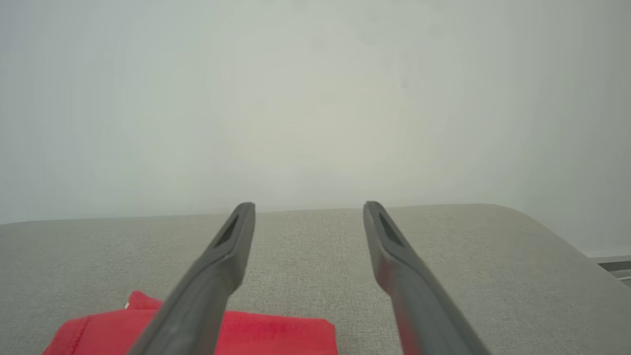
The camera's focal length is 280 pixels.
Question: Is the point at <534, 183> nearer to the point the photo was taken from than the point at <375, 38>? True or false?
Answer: false

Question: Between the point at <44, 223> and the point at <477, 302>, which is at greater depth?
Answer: The more distant is the point at <44, 223>.

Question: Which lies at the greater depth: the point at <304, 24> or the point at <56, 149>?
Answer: The farther one is the point at <56, 149>.

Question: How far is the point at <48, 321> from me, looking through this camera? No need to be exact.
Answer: Looks like 26 cm.

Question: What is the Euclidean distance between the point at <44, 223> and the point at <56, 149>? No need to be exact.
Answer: They're about 22 cm apart.

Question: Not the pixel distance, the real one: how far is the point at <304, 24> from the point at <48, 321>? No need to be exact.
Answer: Just about 56 cm.

